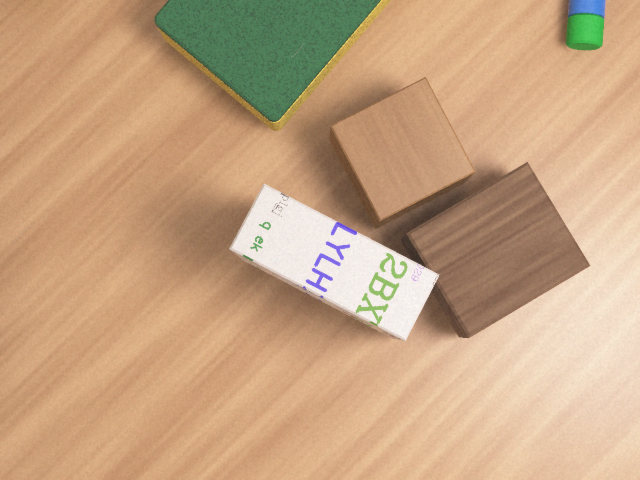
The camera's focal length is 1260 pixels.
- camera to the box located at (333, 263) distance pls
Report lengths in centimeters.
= 47.1
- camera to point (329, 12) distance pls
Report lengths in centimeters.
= 53.2
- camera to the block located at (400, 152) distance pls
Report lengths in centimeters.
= 51.5
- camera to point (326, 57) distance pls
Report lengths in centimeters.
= 53.0
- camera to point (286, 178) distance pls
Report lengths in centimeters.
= 55.9
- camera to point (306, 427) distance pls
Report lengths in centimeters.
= 55.1
